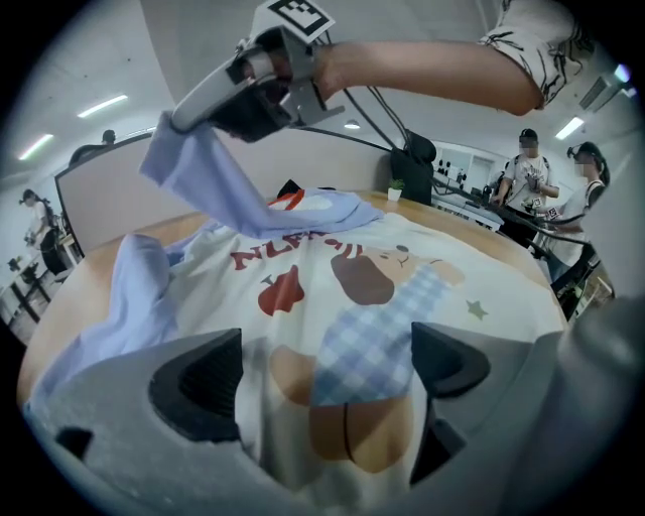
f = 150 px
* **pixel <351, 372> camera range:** 0.079 m.
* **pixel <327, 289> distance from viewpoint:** 0.140 m.
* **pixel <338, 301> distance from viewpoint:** 0.128 m.
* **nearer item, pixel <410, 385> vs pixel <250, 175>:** Pixel <410, 385>.
